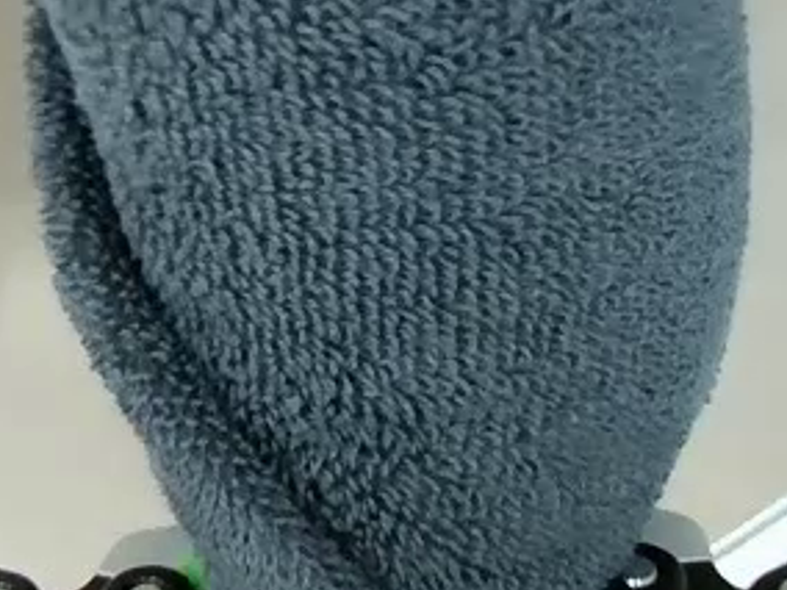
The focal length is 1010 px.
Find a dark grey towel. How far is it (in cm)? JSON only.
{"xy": [389, 84], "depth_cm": 7.7}
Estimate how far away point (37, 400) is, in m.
0.319
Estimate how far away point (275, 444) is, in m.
0.091
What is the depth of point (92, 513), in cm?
32.9
